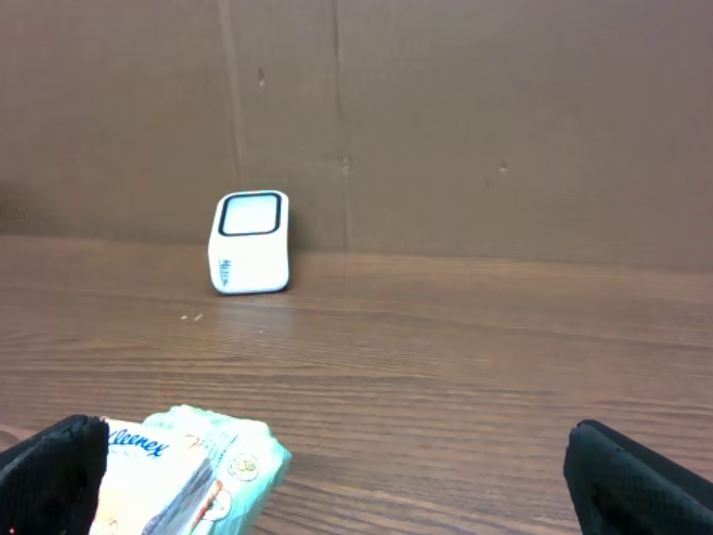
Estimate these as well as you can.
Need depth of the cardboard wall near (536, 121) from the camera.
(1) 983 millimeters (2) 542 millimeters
2
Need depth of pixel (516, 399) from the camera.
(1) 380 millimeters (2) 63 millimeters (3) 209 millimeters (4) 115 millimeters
1
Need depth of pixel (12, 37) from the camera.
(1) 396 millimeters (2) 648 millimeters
2
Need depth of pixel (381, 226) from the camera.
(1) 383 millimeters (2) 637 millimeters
2
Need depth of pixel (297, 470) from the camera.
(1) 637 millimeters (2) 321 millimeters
2
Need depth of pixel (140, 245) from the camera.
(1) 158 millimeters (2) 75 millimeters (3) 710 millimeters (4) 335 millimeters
3
